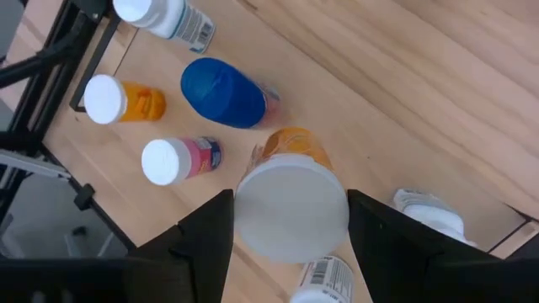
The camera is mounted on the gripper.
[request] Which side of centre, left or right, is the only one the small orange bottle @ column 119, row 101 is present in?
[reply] left
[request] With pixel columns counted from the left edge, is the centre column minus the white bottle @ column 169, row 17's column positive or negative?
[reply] positive
